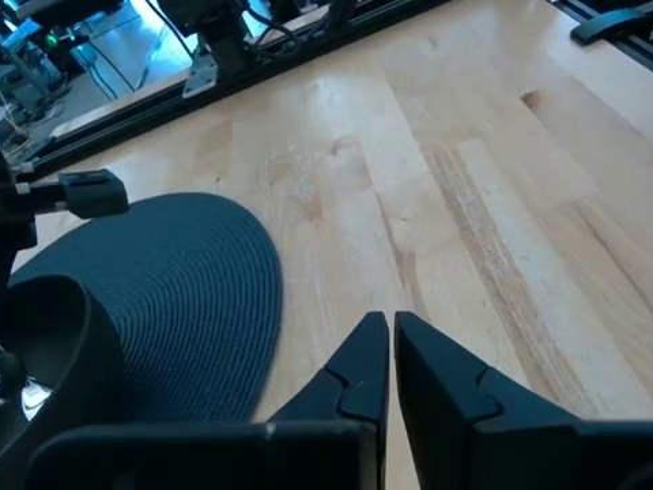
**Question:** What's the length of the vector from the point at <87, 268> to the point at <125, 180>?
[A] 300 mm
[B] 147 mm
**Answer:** [B] 147 mm

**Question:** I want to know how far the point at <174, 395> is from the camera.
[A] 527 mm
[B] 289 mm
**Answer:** [B] 289 mm

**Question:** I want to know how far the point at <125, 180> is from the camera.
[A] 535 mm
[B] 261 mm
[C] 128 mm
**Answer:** [A] 535 mm

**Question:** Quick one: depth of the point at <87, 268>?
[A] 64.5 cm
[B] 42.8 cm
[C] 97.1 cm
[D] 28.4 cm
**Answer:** [B] 42.8 cm

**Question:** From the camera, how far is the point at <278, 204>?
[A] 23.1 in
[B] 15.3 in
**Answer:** [B] 15.3 in

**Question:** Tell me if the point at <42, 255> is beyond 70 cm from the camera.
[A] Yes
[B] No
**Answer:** [B] No

